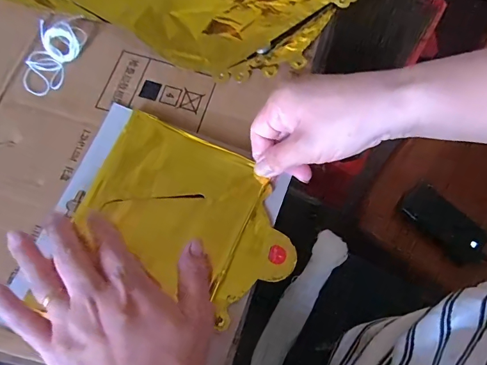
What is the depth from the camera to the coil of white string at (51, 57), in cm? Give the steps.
Edge pixels: (68, 19), (38, 96)
Physical span across the line of sight: about 7.0 cm
Span in pixels = sqrt((68 - 38)^2 + (96 - 19)^2) = 83 px
Focal length: about 380 px
Distance from the camera = focal length * physical span / span in pixels = 380 * 7.0 / 83 = 32.0 cm
